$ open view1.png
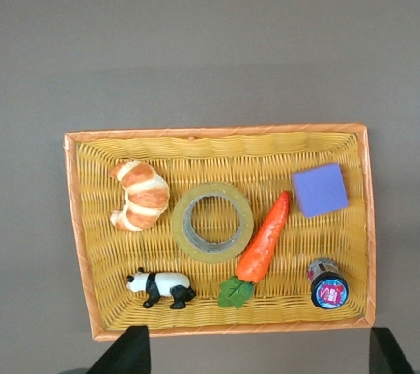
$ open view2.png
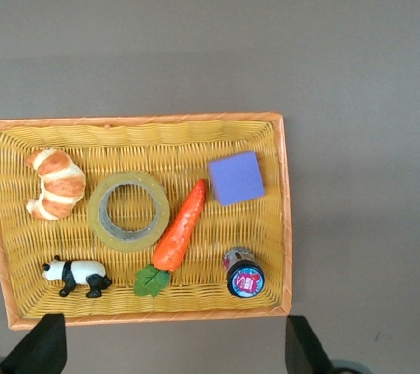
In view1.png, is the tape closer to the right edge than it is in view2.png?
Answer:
Yes.
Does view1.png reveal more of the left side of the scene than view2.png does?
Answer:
Yes.
